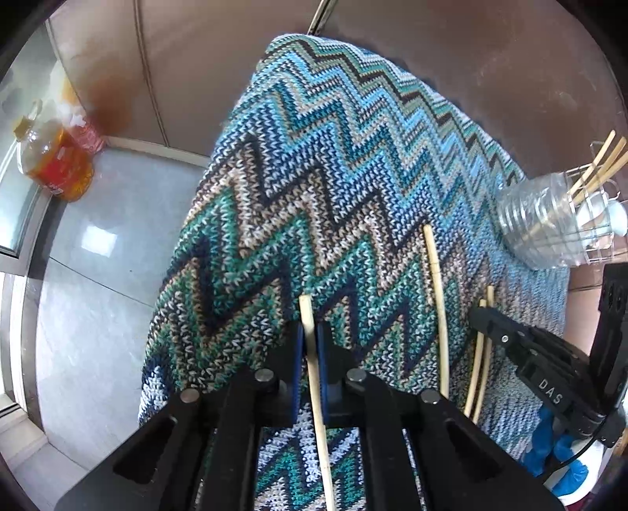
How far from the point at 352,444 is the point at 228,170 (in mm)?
176

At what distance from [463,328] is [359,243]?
114 millimetres

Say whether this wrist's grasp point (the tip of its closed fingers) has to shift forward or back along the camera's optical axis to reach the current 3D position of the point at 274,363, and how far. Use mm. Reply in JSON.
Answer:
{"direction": "back", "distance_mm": 41}

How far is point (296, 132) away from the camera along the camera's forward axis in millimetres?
127

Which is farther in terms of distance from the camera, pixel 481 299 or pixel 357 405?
pixel 481 299

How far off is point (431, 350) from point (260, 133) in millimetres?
176

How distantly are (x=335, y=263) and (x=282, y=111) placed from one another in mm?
98

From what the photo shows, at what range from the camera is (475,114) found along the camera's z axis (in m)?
0.213

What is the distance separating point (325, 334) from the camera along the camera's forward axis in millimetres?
111

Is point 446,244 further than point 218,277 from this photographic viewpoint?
Yes

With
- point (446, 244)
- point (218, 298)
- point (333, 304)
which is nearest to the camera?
point (218, 298)

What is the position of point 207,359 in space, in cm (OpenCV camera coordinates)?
(-5.0, 4.6, 10.3)

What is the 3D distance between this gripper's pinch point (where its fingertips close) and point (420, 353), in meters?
0.079

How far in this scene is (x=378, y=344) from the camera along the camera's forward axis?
0.134 m

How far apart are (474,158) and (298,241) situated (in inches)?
8.74

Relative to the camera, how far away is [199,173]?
557mm

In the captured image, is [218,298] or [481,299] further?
[481,299]

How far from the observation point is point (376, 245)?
0.459 feet

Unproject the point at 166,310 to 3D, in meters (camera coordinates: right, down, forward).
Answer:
(-0.069, 0.022, 0.099)

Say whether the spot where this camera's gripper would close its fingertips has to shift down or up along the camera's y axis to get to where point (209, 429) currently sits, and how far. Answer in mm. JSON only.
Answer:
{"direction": "down", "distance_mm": 22}

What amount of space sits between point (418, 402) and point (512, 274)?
0.224m

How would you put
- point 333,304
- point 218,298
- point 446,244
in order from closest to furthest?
point 218,298 < point 333,304 < point 446,244

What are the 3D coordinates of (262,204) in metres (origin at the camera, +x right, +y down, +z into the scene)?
(-0.024, -0.030, 0.116)

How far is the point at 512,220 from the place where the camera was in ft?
0.571

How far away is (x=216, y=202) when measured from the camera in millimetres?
110

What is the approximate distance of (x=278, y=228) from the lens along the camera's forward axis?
4.70 inches

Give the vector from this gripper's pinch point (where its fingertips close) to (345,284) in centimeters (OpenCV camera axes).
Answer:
(1.9, -2.4, 0.1)
